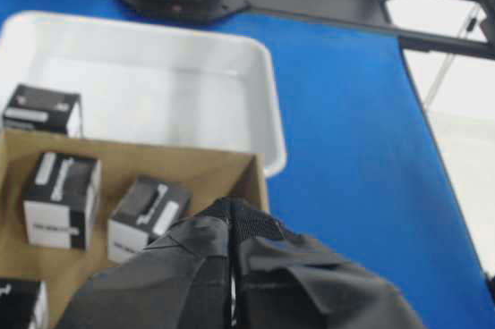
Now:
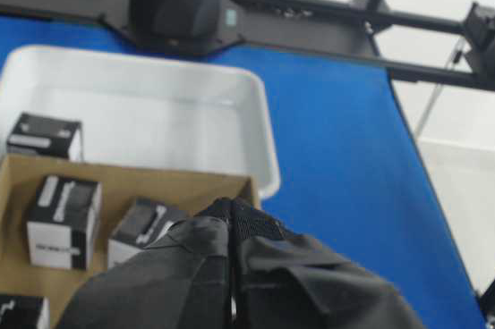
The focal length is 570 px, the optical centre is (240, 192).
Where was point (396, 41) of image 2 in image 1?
[409, 7]
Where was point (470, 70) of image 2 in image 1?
[484, 39]
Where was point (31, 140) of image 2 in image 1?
[28, 114]
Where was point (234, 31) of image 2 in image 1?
out of view
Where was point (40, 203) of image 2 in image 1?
[38, 181]
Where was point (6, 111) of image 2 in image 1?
[2, 82]
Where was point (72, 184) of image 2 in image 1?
[71, 161]
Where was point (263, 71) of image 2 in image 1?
[270, 39]
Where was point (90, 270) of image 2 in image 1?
[90, 250]
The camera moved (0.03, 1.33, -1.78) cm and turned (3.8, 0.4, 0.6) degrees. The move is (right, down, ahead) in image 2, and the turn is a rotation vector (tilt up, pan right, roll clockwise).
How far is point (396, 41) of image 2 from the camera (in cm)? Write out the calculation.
Match in image 1: (409, 7)
Lens distortion: small
With the camera's turn undone = (409, 7) rotated by (-3.8, -0.4, -0.6) degrees = (400, 47)
Disparity in y = 47 - 41 = 6 px, too small to triangulate
Depth ≈ 163.5 cm
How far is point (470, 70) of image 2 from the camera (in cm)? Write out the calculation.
Match in image 1: (484, 39)
Lens distortion: small
With the camera's turn undone = (484, 39) rotated by (-3.8, -0.4, -0.6) degrees = (474, 77)
Disparity in y = 77 - 70 = 7 px, too small to triangulate
Depth ≈ 87.3 cm
